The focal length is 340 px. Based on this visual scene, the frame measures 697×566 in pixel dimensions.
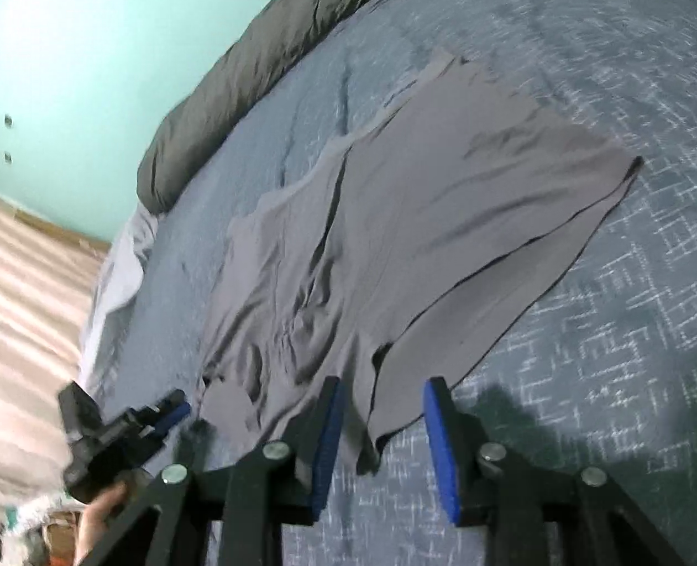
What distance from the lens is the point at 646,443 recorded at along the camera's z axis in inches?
2.77

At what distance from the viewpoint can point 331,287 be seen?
9.57 inches

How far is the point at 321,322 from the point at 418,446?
114 mm

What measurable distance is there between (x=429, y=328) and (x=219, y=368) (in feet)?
0.850

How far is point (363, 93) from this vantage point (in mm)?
350

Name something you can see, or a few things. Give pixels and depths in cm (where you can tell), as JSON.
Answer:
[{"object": "bed", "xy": [689, 309]}, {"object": "shorts", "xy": [413, 231], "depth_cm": 20.3}]

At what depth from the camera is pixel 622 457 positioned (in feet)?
0.247

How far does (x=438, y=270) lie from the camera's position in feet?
0.580

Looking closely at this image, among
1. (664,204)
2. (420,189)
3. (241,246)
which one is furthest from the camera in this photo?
(241,246)

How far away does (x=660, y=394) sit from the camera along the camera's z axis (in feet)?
0.243

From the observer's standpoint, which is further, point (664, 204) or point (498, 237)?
point (498, 237)

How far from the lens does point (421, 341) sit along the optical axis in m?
0.167

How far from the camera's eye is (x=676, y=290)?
0.269 feet

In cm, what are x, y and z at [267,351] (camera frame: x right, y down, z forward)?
(-6.8, 5.6, 27.4)

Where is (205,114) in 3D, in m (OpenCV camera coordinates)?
(-0.431, -0.498, 0.855)

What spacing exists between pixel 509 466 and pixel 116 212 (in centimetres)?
208.1

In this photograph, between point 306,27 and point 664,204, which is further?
point 306,27

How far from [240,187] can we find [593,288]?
0.539 meters
